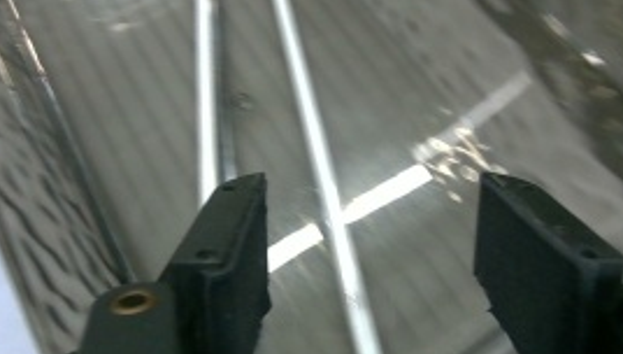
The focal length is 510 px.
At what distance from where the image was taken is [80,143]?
0.705 feet

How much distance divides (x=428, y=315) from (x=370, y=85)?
9.8 cm

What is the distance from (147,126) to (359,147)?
89mm

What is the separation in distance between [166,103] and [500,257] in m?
0.166

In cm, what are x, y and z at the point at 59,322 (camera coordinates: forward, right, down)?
(12.5, -6.1, 3.5)

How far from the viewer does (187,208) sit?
0.201 metres

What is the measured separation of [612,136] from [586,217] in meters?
0.039

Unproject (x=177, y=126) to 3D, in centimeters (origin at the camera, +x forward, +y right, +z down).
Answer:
(21.5, -5.6, -2.1)

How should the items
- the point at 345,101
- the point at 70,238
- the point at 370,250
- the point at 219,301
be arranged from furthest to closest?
the point at 345,101 > the point at 370,250 > the point at 70,238 > the point at 219,301

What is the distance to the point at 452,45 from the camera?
222 millimetres

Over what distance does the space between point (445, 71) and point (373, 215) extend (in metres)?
0.073

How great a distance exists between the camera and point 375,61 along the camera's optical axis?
220 mm

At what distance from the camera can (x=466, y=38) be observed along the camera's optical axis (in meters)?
0.224

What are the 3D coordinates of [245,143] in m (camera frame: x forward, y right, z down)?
(0.210, -0.027, -0.014)

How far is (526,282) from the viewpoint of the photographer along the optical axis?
8.3 centimetres

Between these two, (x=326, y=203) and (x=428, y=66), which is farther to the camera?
(x=428, y=66)

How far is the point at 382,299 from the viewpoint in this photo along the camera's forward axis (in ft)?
0.606

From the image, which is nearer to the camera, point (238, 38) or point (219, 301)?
point (219, 301)

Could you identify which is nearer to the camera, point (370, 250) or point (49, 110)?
point (370, 250)

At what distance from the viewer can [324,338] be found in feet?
0.591

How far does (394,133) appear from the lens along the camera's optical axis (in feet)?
0.682

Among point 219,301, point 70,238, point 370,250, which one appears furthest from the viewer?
point 370,250
